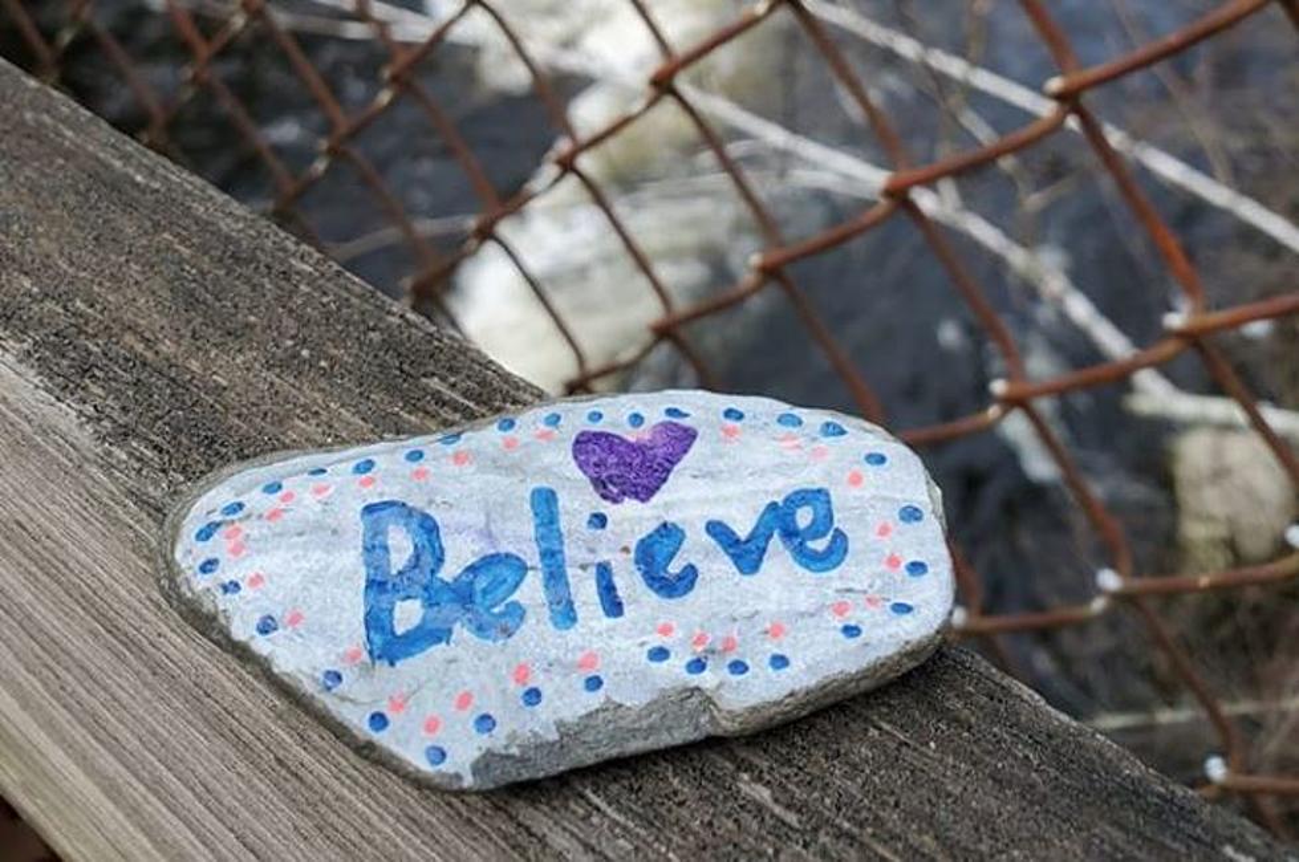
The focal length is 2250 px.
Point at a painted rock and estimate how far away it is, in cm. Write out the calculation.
Position in the image: (572, 577)
Endpoints: (179, 604), (949, 561)
Span in the image = sqrt((949 - 179)^2 + (604 - 561)^2) = 771 px
Actual span ≈ 14.0 cm
Depth = focal length * actual span / span in the image = 2250 * 14.0 / 771 = 40.9 cm
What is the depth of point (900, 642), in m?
0.404
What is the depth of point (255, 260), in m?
0.478
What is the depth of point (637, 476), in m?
0.424
